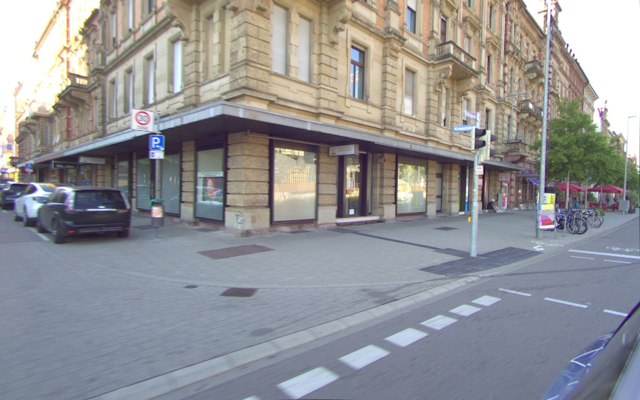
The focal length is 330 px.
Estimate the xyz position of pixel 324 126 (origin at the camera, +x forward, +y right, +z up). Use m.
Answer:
(9.93, 0.26, 2.01)

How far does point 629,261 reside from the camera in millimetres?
7883

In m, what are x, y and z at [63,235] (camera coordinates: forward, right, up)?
(8.72, -6.66, -1.01)

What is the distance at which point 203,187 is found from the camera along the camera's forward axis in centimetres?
1206

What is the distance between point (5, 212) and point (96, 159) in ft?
16.4

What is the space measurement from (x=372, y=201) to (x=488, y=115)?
50.6ft

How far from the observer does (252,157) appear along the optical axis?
10.2 meters

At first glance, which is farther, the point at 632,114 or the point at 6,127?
the point at 6,127

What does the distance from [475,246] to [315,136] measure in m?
5.80

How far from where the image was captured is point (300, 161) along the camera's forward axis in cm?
1211

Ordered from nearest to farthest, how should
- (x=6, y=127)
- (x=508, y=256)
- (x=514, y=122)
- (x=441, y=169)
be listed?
(x=508, y=256), (x=441, y=169), (x=514, y=122), (x=6, y=127)

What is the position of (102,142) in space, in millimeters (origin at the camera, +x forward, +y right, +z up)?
(14417, -9301, 2253)

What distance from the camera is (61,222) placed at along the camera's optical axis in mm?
8475

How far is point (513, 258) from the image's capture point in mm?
8077

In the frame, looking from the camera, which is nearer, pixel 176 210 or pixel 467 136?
pixel 176 210

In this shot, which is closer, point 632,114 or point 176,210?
point 176,210

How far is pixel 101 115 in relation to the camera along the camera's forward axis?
20.4 meters

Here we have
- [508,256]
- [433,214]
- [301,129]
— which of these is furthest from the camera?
[433,214]

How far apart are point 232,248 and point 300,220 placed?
414 cm

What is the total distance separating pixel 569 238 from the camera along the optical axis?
1192 centimetres

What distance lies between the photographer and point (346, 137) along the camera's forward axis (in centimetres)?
1148

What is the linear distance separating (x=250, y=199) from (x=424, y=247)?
17.2ft

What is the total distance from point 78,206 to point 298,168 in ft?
21.0
